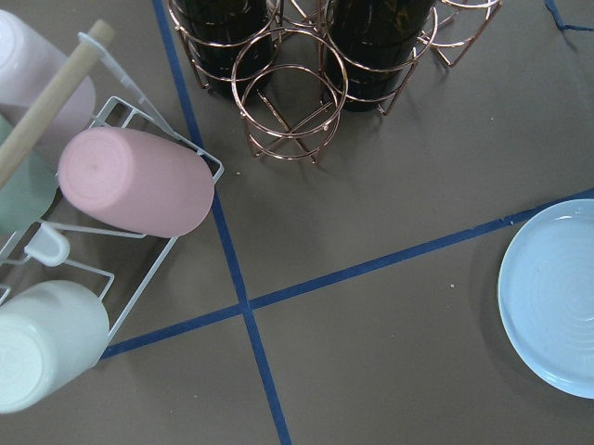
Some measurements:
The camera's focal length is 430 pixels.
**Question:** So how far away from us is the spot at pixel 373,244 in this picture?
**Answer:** 42.8 cm

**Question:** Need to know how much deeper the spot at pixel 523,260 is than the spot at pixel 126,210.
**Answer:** 14.3 cm

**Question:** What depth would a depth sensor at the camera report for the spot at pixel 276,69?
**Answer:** 42.6 cm

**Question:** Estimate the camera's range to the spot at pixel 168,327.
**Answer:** 41.4 cm

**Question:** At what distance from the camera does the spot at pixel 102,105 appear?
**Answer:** 43.9 cm

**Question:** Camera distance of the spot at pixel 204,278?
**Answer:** 42.0 cm

